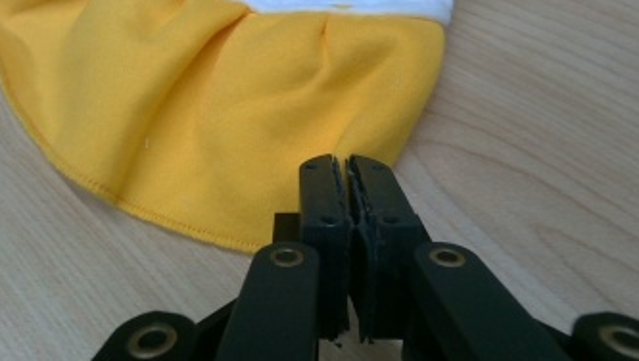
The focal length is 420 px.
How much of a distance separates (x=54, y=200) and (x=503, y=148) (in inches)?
5.28

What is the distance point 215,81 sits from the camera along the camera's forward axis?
114mm

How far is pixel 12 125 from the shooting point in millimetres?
133

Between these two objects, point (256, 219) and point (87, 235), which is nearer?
point (256, 219)

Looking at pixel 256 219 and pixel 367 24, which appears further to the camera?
pixel 367 24

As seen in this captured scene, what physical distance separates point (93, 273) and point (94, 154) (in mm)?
34

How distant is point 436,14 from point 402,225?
80 millimetres

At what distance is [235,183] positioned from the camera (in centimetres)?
10.0

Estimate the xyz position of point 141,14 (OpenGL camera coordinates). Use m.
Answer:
(-0.057, 0.053, -0.128)

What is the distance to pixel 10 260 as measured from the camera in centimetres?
11.8

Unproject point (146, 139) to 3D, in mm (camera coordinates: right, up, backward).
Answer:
(-48, 12, -114)

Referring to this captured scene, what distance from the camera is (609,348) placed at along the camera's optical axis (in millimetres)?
54

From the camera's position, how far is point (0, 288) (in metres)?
0.115

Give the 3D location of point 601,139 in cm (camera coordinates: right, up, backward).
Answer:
(7.9, 1.2, -11.9)

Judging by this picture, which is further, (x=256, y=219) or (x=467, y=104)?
(x=467, y=104)

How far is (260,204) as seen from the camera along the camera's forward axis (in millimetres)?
99

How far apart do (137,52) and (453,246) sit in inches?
3.96

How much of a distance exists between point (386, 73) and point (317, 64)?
0.063 feet

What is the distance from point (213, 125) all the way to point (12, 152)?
0.256 ft

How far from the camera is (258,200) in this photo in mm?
99

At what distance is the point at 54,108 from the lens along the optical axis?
0.123 metres
